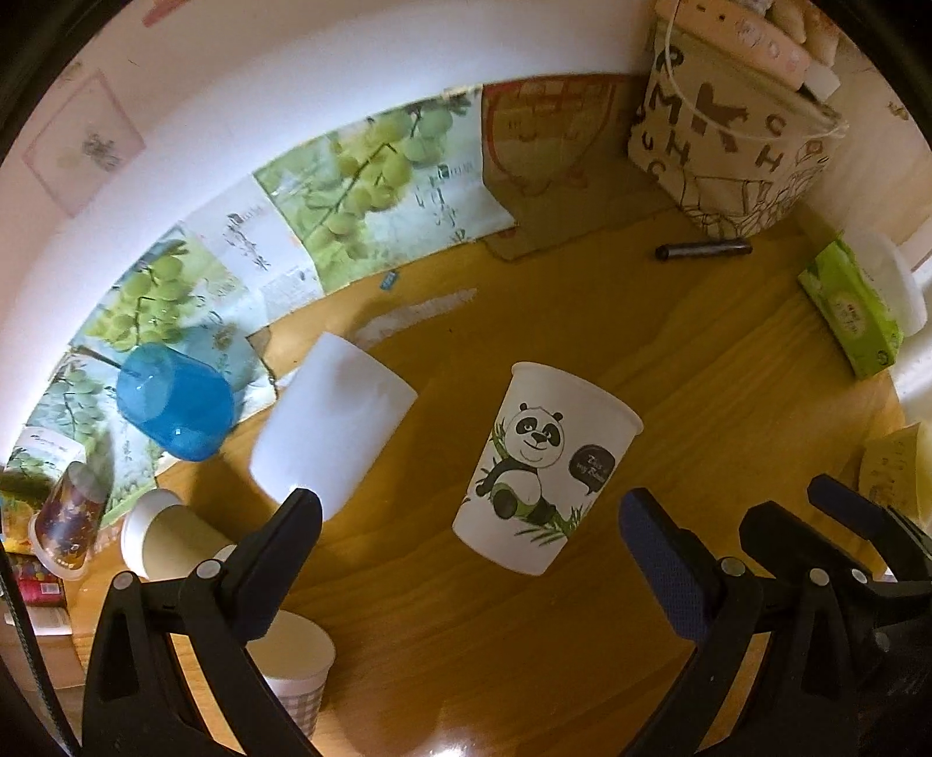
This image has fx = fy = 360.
Which would be the incorrect pick if the instruction was 'take the one on the left in this view', the panda cup at [558, 442] or the blue cup at [169, 395]? Answer: the panda cup
Of the plain white cup at [341, 408] or the blue cup at [169, 395], which would a left-moving sweep hit last? Answer: the blue cup
Suppose a tracker confused the two and placed the panda cup at [558, 442] at the plain white cup at [341, 408]'s location. In the image, is its error toward the right or left? Answer: left
